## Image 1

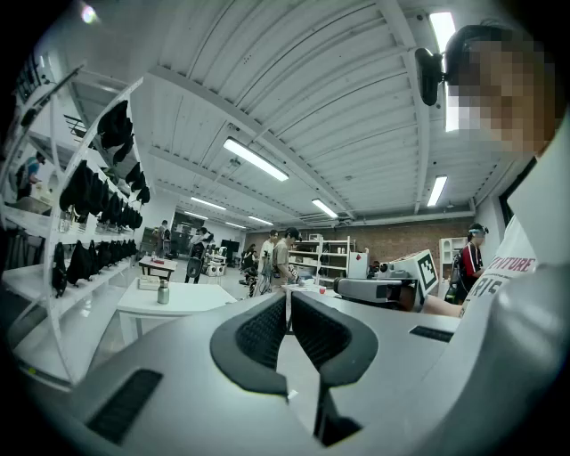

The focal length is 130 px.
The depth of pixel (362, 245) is four hundred five centimetres.
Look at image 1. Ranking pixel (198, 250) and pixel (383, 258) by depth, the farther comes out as pixel (383, 258).
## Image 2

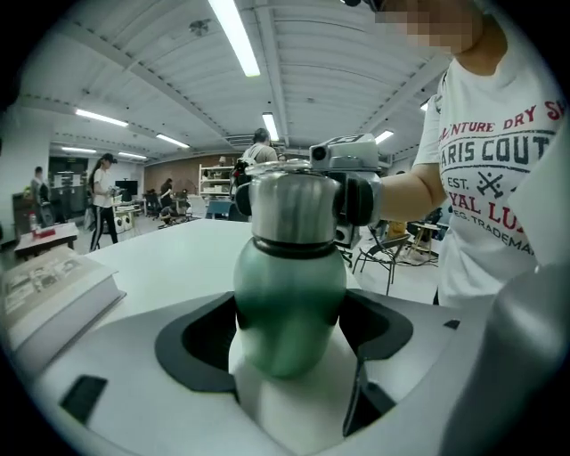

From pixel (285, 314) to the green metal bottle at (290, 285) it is two centimetres.
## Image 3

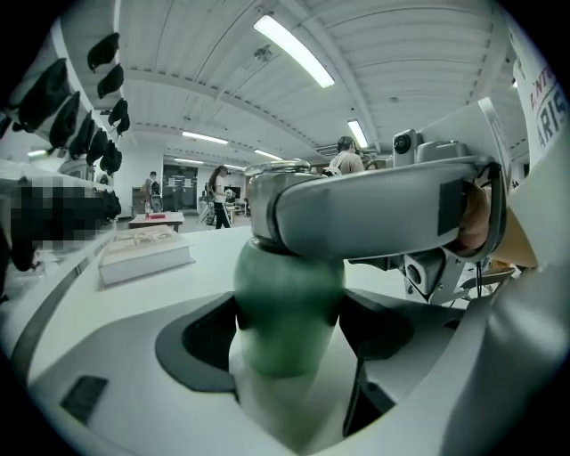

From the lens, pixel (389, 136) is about two hundred fifty-nine centimetres away.
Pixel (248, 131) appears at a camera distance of three hundred twenty-eight centimetres.
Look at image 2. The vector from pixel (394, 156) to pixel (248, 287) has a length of five hundred ninety-six centimetres.
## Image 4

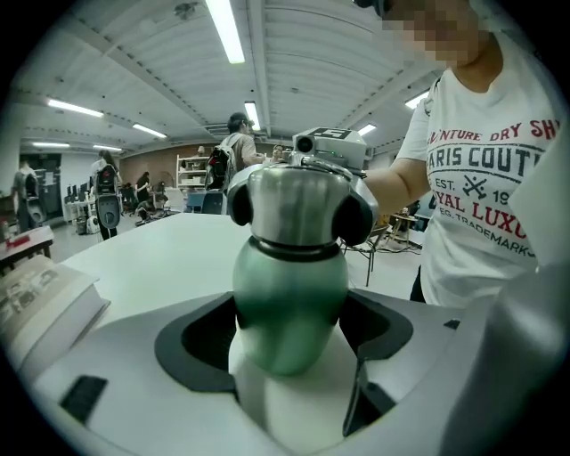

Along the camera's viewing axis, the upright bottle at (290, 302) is seven centimetres out.
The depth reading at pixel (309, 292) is seven centimetres.
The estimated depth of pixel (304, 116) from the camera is two hundred eighty-six centimetres.
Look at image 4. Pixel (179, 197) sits two hundred thirty-six centimetres from the camera.
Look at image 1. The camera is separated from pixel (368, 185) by two hundred seventy-four centimetres.
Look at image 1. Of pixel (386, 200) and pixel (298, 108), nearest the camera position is pixel (298, 108).
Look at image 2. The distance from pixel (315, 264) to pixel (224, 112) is three hundred eighty-nine centimetres.
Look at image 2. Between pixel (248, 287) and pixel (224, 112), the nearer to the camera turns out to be pixel (248, 287).
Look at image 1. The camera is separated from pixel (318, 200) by three hundred five centimetres.
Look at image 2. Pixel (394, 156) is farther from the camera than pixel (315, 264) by three hundred sixty-seven centimetres.
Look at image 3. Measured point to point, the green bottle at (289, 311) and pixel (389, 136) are four hundred forty centimetres apart.
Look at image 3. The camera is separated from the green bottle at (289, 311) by eight centimetres.
